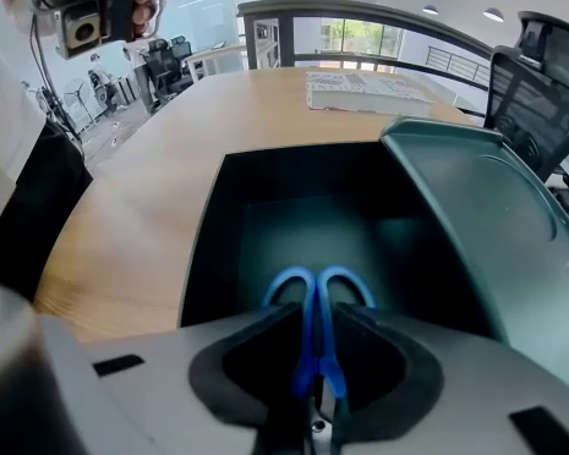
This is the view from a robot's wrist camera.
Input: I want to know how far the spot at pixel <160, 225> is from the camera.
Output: 0.167 m
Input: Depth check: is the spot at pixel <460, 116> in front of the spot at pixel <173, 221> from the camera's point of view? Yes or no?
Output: no
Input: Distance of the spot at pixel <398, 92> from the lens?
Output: 0.238 m
